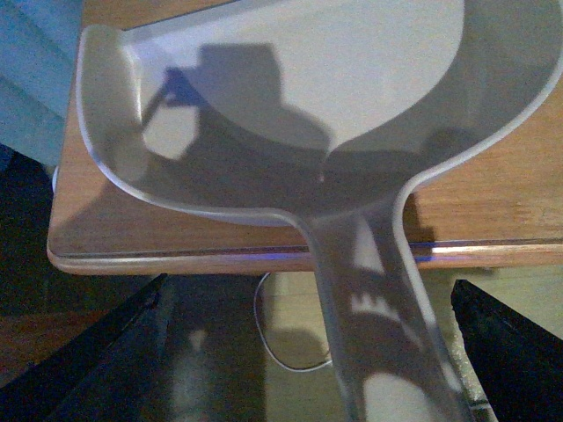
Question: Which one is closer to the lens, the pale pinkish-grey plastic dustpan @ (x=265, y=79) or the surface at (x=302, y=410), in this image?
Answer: the pale pinkish-grey plastic dustpan @ (x=265, y=79)

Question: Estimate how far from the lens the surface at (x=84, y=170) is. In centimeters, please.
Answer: 20.8 centimeters

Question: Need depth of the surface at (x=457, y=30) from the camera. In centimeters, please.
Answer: 19.1 centimeters

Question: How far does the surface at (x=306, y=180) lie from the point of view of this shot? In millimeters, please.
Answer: 187 millimeters

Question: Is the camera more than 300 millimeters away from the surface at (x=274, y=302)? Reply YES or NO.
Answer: YES

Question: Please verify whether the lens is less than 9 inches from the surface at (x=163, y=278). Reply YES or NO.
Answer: YES

